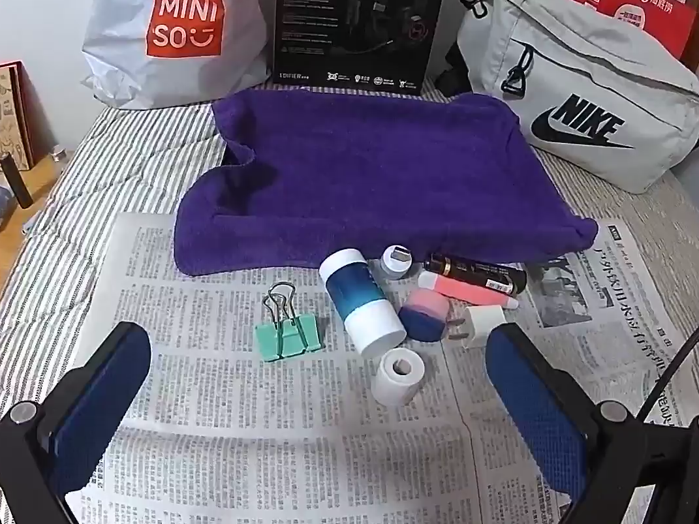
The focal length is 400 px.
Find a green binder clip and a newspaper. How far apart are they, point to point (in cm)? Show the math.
Green binder clip: at (290, 333), depth ≈ 26.2 cm
Newspaper: at (247, 481), depth ≈ 19.5 cm
Difference across the image ≈ 8.0 cm
Depth difference = 26.2 - 19.5 = 6.7 cm
Total distance = √(difference across the image² + depth difference²) = √(8.0² + 6.7²) = 10.4 cm
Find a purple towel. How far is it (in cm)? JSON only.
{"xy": [319, 174], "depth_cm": 39.5}
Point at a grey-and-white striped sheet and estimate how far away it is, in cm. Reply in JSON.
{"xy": [138, 160], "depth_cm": 40.4}
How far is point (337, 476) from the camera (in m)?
0.201
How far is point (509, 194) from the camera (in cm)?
39.8
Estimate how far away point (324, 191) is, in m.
0.378
